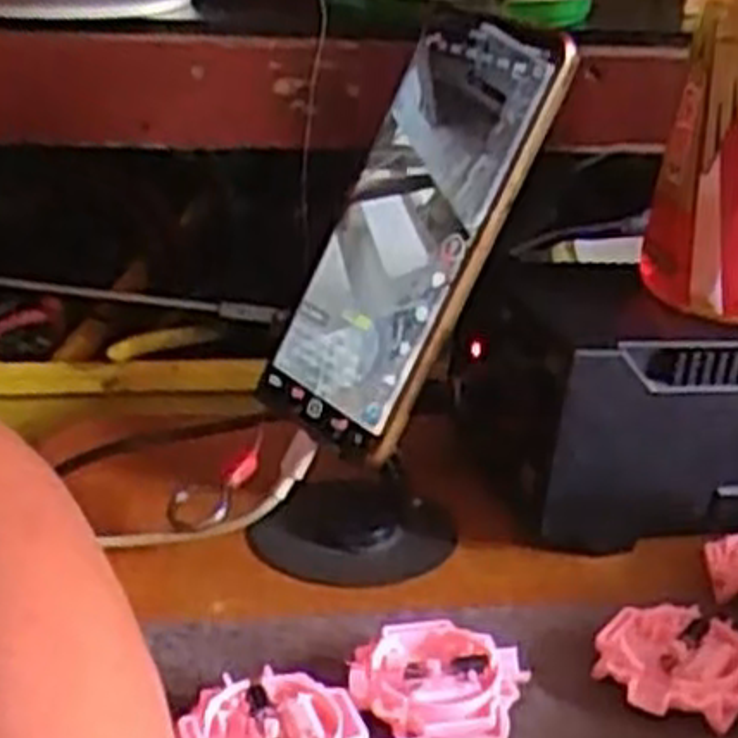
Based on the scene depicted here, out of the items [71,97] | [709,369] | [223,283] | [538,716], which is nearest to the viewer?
[538,716]

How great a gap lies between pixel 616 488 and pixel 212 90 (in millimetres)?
240

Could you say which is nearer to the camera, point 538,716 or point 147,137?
point 538,716

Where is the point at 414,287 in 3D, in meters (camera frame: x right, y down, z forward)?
(0.016, -0.029, 0.442)

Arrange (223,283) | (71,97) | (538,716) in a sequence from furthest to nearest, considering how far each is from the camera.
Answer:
(223,283)
(71,97)
(538,716)

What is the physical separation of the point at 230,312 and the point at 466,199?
238mm

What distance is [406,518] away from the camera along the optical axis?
502mm

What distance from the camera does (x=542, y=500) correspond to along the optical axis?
1.601 ft

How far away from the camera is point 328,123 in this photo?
551 mm

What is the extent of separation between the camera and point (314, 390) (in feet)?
1.541

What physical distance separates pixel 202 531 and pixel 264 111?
18.8cm

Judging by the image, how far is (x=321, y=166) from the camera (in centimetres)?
59.1

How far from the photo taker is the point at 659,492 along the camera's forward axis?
0.488 m

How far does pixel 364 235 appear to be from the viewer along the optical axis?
47.0 centimetres

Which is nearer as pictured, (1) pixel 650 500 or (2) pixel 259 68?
(1) pixel 650 500

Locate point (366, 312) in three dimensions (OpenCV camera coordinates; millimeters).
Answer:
(-1, -21, 458)

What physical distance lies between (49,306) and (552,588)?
12.31 inches

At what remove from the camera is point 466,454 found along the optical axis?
1.779ft

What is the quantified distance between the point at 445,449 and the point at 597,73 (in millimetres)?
190

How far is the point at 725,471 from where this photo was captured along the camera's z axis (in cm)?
49.5

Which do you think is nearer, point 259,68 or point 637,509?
point 637,509

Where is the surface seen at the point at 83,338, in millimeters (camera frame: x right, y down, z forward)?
(-152, -16, 667)

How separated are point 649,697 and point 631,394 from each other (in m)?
0.125
